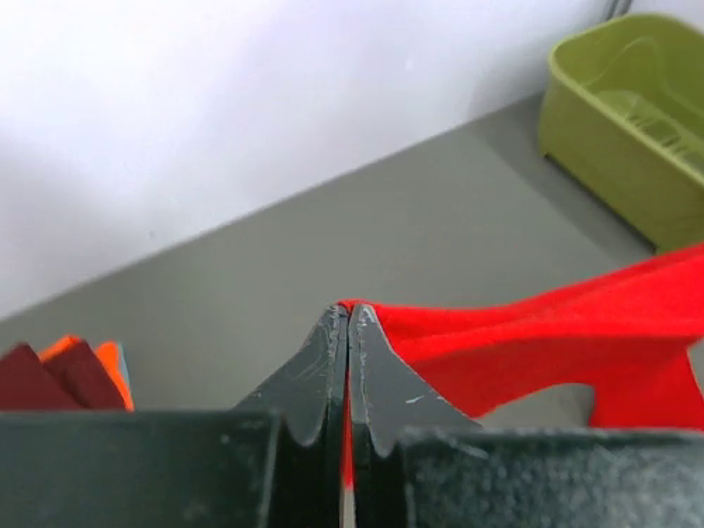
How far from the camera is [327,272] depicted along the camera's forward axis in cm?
78.9

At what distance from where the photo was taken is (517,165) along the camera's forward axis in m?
0.92

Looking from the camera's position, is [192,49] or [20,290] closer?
[192,49]

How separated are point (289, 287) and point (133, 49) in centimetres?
36.0

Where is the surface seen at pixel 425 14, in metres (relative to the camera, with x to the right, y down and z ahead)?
(0.103, -0.347, 0.755)

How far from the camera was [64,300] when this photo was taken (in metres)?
0.76

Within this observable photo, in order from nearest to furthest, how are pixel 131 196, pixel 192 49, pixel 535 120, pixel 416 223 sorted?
pixel 192 49, pixel 131 196, pixel 416 223, pixel 535 120

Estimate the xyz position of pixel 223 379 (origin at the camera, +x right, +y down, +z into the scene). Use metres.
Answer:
(-0.162, 0.145, 0.693)

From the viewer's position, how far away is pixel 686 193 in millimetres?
694

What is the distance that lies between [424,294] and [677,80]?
23.15 inches

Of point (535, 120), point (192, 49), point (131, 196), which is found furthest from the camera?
point (535, 120)

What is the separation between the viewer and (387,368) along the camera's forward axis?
100mm

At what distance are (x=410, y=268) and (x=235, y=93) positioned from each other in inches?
13.26

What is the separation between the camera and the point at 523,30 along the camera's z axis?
886mm

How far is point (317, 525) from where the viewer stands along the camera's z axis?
0.205 feet

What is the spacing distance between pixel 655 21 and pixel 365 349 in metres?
1.02

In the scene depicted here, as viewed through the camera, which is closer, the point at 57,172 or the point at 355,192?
the point at 57,172

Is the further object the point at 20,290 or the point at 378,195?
the point at 378,195

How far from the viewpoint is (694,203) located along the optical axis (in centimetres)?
69.4

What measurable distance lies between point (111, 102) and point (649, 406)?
72.0 cm

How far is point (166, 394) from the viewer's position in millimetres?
682

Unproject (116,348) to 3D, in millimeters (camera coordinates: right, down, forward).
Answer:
(-288, 103, 669)

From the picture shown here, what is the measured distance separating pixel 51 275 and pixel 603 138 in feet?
2.59
